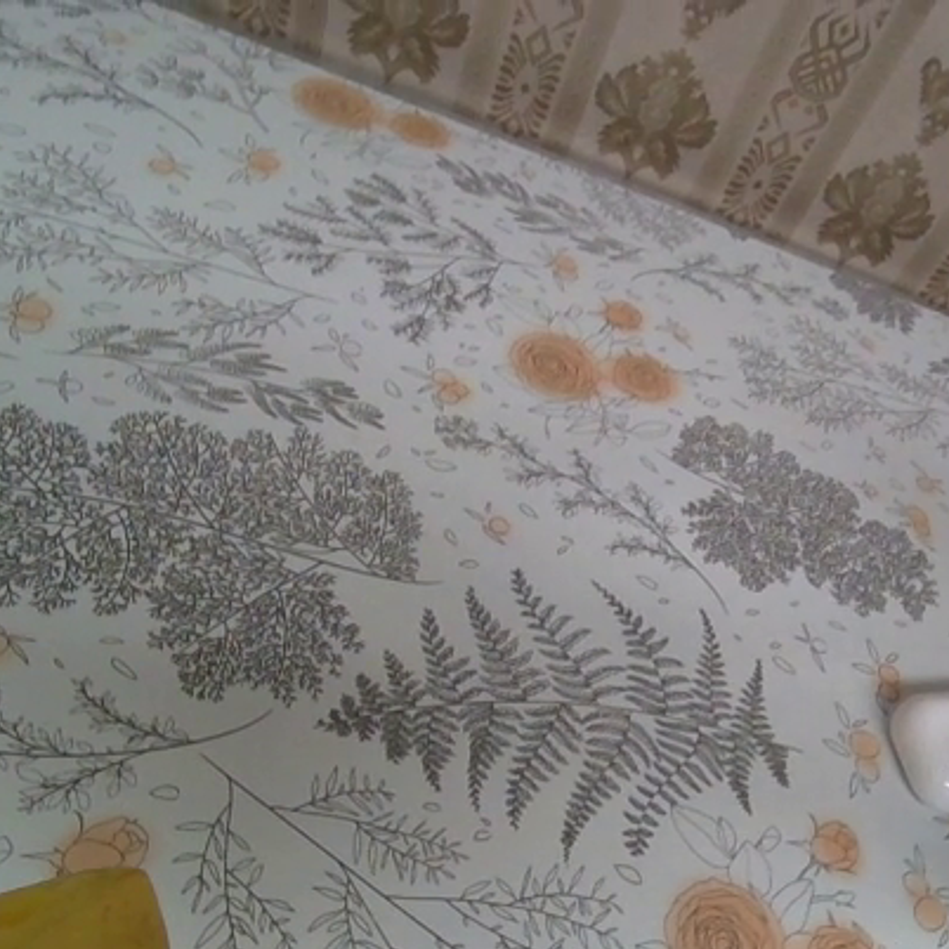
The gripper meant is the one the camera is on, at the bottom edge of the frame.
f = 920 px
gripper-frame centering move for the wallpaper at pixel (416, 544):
Left: 7 cm; down: 6 cm.
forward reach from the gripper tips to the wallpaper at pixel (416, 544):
22 cm.
